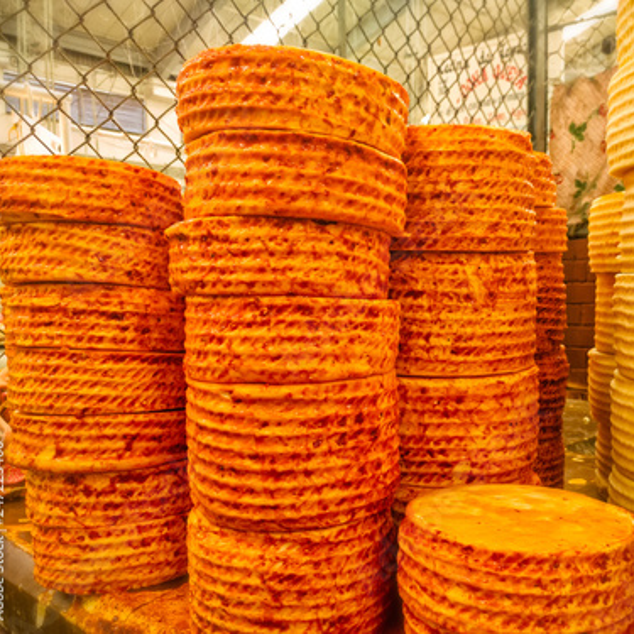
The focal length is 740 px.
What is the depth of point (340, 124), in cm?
74.3
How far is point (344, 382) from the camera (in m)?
0.753
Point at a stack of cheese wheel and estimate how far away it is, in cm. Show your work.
Pixel: (95, 367)
Edge pixels: (75, 158), (115, 590)
Apparent span = √((115 − 75)² + (590 − 158)²) = 434 px
Actual span ≈ 52.1 cm
Distance = focal length × actual span / apparent span = 740 × 52.1 / 434 = 88.8 cm
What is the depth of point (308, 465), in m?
0.737
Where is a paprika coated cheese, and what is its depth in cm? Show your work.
Pixel: (289, 95)
Edge pixels: (178, 83), (408, 109)
Apparent span = √((408 − 178)² + (109 − 83)²) = 231 px
Actual span ≈ 23.0 cm
Distance = focal length × actual span / apparent span = 740 × 23.0 / 231 = 73.7 cm
